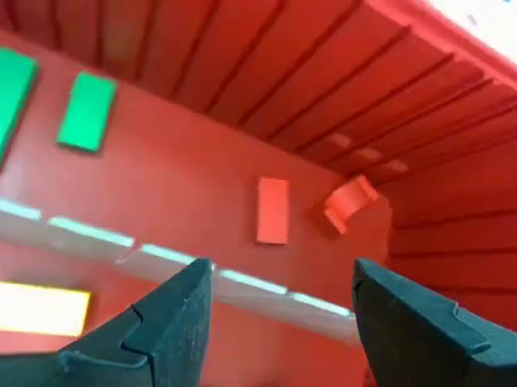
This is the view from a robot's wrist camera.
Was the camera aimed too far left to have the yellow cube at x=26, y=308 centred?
no
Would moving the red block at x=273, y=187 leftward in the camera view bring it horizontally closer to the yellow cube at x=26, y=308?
yes
